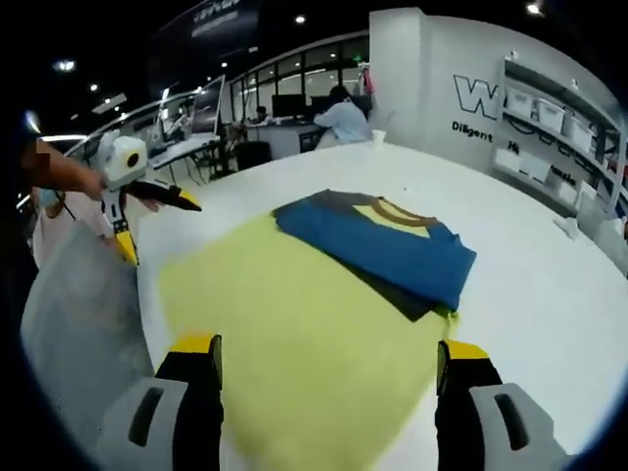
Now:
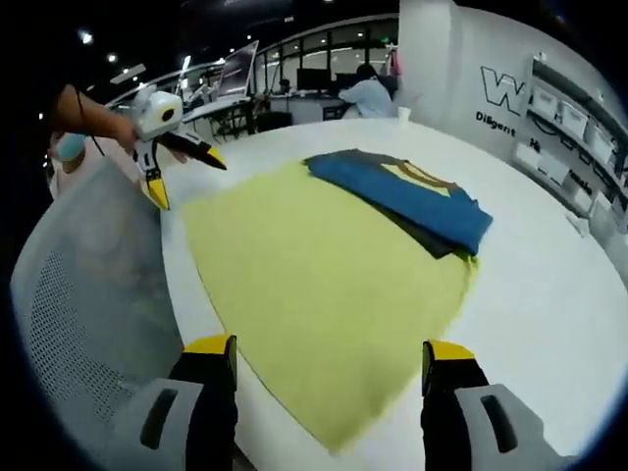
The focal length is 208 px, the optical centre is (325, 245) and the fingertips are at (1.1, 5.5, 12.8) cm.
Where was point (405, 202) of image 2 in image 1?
[378, 256]
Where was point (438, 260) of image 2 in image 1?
[414, 323]
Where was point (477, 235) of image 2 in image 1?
[458, 287]
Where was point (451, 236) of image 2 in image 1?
[429, 294]
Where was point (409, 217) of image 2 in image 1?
[382, 276]
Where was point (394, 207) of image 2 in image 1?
[366, 265]
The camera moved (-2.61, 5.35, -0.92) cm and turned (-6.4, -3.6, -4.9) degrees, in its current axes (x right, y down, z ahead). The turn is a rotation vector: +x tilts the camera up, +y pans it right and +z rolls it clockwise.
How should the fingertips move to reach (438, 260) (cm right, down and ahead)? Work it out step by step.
Same point in image 1: (414, 323)
Lens distortion: too large to triangulate
Estimated depth ~ 21.2 cm
Right of the camera ~ 12.8 cm
Down from the camera ~ 1.7 cm
Offset = (right, down, depth) - fingertips = (12.8, 1.7, 21.2) - (1.1, 5.5, 12.8) = (11.7, -3.8, 8.4) cm
If I closed now, would that point be between the fingertips? no
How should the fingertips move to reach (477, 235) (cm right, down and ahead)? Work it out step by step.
Same point in image 1: (458, 287)
Lens distortion: too large to triangulate
Estimated depth ~ 23.2 cm
Right of the camera ~ 21.0 cm
Down from the camera ~ -1.3 cm
Offset = (right, down, depth) - fingertips = (21.0, -1.3, 23.2) - (1.1, 5.5, 12.8) = (19.9, -6.8, 10.4) cm
If I closed now, would that point be between the fingertips? no
